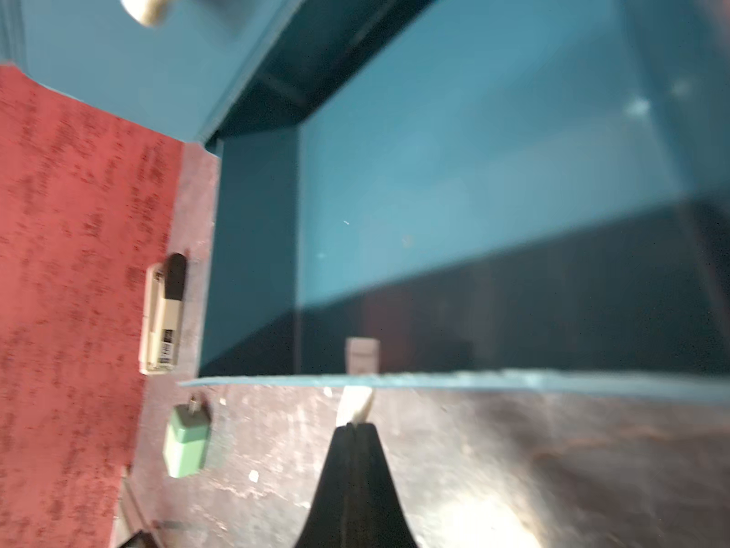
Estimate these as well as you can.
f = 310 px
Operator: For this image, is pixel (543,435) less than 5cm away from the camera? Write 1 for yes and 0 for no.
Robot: 0
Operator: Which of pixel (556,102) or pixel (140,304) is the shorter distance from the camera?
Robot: pixel (556,102)
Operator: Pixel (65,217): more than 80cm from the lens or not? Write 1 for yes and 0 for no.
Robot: 0
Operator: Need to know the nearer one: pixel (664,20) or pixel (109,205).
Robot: pixel (664,20)
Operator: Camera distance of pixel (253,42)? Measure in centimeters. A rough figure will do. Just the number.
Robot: 12
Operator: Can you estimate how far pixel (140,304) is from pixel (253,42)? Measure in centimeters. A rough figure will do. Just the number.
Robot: 61
